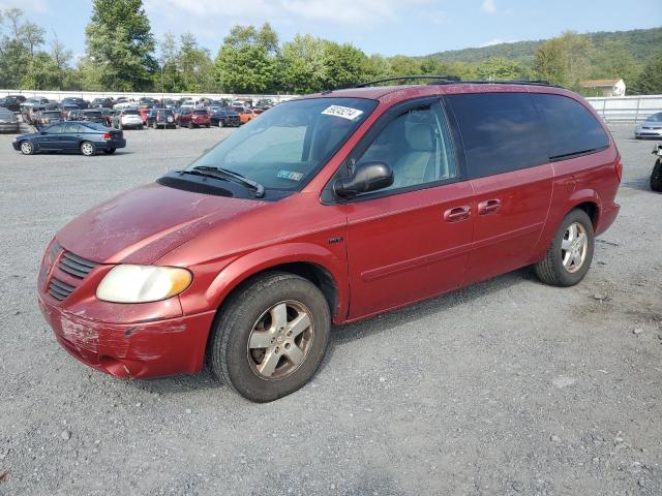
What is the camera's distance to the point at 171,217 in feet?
10.2

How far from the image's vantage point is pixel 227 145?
4.22 m

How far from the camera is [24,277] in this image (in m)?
5.44

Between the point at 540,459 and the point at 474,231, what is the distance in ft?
5.75

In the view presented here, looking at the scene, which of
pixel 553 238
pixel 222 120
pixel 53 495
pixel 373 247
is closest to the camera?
pixel 53 495

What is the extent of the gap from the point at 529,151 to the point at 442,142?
0.96m

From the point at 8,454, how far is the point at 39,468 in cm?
23

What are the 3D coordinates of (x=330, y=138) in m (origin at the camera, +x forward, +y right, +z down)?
(3.56, 0.00, -0.71)

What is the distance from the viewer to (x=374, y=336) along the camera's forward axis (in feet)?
13.4

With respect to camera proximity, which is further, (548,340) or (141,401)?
(548,340)

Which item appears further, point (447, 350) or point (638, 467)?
point (447, 350)

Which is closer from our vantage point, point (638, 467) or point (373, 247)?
point (638, 467)

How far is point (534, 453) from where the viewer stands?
2707mm

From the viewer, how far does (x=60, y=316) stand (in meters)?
2.94

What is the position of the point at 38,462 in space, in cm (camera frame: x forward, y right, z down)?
(266, -142, 104)

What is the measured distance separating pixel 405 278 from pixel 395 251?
0.24 m

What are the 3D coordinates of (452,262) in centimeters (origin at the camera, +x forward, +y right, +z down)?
(394, 88, 11)

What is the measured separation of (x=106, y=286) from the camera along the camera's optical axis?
2.81m

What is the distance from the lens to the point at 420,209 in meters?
3.63

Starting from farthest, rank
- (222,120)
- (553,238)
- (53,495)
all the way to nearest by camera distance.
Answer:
(222,120)
(553,238)
(53,495)

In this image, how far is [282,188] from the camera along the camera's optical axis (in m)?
3.33

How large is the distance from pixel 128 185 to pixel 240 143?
8.96 metres

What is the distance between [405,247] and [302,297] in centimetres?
85
